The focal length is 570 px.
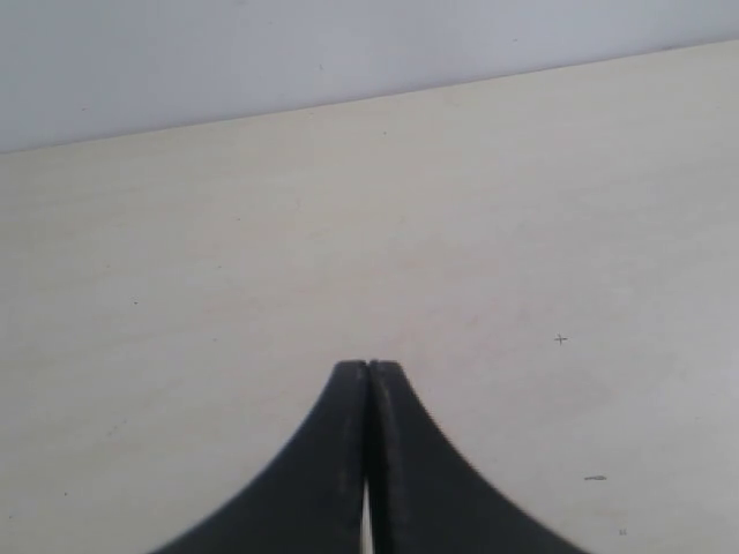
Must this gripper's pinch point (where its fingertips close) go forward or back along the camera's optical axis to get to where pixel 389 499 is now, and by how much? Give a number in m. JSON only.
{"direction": "back", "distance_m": 0.048}

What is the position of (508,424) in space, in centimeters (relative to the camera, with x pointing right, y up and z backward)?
(9.4, -11.5, -38.0)

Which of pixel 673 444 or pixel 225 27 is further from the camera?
pixel 225 27

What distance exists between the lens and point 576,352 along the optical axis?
422 mm

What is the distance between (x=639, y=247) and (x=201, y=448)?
39.2cm

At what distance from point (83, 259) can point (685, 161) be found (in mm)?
590

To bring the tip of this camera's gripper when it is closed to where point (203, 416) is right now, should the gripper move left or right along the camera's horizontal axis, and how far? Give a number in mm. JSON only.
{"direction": "left", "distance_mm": 111}

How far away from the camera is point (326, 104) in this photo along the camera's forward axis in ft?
2.21

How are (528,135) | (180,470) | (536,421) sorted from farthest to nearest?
(528,135) → (536,421) → (180,470)

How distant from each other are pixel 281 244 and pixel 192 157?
0.17 m

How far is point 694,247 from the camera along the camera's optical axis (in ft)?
1.65

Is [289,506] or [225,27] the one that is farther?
[225,27]

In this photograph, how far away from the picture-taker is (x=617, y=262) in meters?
0.49

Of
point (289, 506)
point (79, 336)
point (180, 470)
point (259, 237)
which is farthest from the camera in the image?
point (259, 237)

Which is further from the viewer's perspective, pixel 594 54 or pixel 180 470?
pixel 594 54

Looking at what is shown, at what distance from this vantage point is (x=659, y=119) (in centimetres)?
65.3

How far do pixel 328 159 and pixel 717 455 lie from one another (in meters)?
0.41

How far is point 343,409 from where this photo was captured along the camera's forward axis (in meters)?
0.09

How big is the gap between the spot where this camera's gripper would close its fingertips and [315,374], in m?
0.29

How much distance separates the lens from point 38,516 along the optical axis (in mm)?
335

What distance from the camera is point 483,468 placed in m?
0.36

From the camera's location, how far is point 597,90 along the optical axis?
2.295ft

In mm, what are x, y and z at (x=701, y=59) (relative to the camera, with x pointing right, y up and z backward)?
(442, 254, -759)

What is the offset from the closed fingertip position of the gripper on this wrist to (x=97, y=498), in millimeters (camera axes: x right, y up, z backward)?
(-163, -116, -224)

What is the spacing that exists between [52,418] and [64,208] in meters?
0.23

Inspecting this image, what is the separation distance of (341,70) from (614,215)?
1.100ft

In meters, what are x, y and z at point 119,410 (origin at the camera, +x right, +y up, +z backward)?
(-0.166, -0.107, -0.385)
